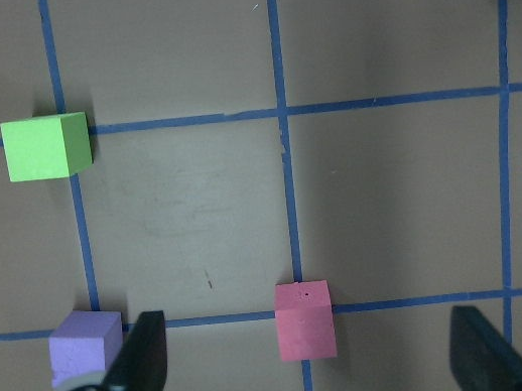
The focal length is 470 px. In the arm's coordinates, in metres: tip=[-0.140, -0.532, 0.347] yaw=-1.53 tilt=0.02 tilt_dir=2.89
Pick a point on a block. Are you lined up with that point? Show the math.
Block: at (45, 148)
Where the gripper would land: (283, 161)
Gap right in the image ~ -0.233 m
Gap up in the image ~ 0.027 m
Image right, in the arm's axes = (cos(yaw), sin(yaw)) = (cos(-1.53), sin(-1.53)) = (0.041, -0.999)
Image up, in the arm's axes = (-sin(yaw), cos(yaw)) = (0.999, 0.041)
Move = gap right * image right + gap up * image up = -0.233 * (0.041, -0.999) + 0.027 * (0.999, 0.041) = (0.017, 0.234) m
Goal = tip + move = (-0.140, -0.532) + (0.017, 0.234) = (-0.123, -0.298) m
Length of the move = sqrt(0.017**2 + 0.234**2) = 0.235 m
Lined up (within 0.02 m)? 0.235 >= 0.02, so no
